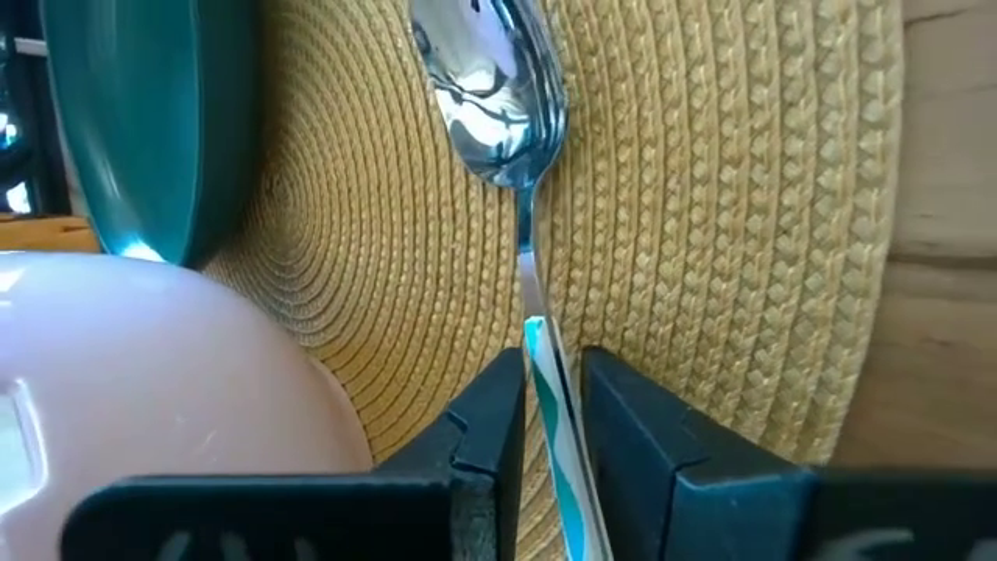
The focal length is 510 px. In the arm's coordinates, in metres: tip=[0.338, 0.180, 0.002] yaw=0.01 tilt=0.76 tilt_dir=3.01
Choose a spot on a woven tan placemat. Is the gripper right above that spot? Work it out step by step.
Woven tan placemat: at (732, 203)
Where the gripper would land: (558, 369)
Error right in the image ≈ 0.030 m
Error up in the image ≈ 0.038 m
Image right, in the arm's axes = (cos(yaw), sin(yaw)) = (cos(0.01), sin(0.01)) = (1.000, 0.010)
Image up, in the arm's axes = (-sin(yaw), cos(yaw)) = (-0.010, 1.000)
Move = error right × image right + error up × image up = 0.030 × (1.000, 0.010) + 0.038 × (-0.010, 1.000) = (0.030, 0.038) m
Target = tip + move = (0.338, 0.180) + (0.030, 0.038) = (0.368, 0.218) m
Distance to move = √(0.030² + 0.038²) = 0.048 m
Lined up (within 0.02 m)? 0.048 ≥ 0.02, so no
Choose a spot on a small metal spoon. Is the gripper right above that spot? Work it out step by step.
Small metal spoon: at (497, 86)
Where the gripper would land: (558, 369)
Error right in the image ≈ -0.017 m
Error up in the image ≈ 0.058 m
Image right, in the arm's axes = (cos(yaw), sin(yaw)) = (cos(0.01), sin(0.01)) = (1.000, 0.010)
Image up, in the arm's axes = (-sin(yaw), cos(yaw)) = (-0.010, 1.000)
Move = error right × image right + error up × image up = -0.017 × (1.000, 0.010) + 0.058 × (-0.010, 1.000) = (-0.018, 0.058) m
Target = tip + move = (0.338, 0.180) + (-0.018, 0.058) = (0.320, 0.238) m
Distance to move = √((-0.018)² + 0.058²) = 0.061 m
Lined up (within 0.02 m)? 0.061 ≥ 0.02, so no
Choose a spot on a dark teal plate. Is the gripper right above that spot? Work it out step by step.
Dark teal plate: at (148, 127)
Where the gripper would land: (558, 369)
Error right in the image ≈ -0.246 m
Error up in the image ≈ 0.055 m
Image right, in the arm's axes = (cos(yaw), sin(yaw)) = (cos(0.01), sin(0.01)) = (1.000, 0.010)
Image up, in the arm's axes = (-sin(yaw), cos(yaw)) = (-0.010, 1.000)
Move = error right × image right + error up × image up = -0.246 × (1.000, 0.010) + 0.055 × (-0.010, 1.000) = (-0.247, 0.053) m
Target = tip + move = (0.338, 0.180) + (-0.247, 0.053) = (0.091, 0.233) m
Distance to move = √((-0.247)² + 0.053²) = 0.253 m
Lined up (within 0.02 m)? 0.253 ≥ 0.02, so no
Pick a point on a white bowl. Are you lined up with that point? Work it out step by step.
White bowl: at (172, 374)
Where the gripper would land: (558, 369)
Error right in the image ≈ -0.068 m
Error up in the image ≈ -0.004 m
Image right, in the arm's axes = (cos(yaw), sin(yaw)) = (cos(0.01), sin(0.01)) = (1.000, 0.010)
Image up, in the arm's axes = (-sin(yaw), cos(yaw)) = (-0.010, 1.000)
Move = error right × image right + error up × image up = -0.068 × (1.000, 0.010) + (-0.004) × (-0.010, 1.000) = (-0.068, -0.005) m
Target = tip + move = (0.338, 0.180) + (-0.068, -0.005) = (0.270, 0.175) m
Distance to move = √((-0.068)² + (-0.005)²) = 0.068 m
Lined up (within 0.02 m)? 0.068 ≥ 0.02, so no
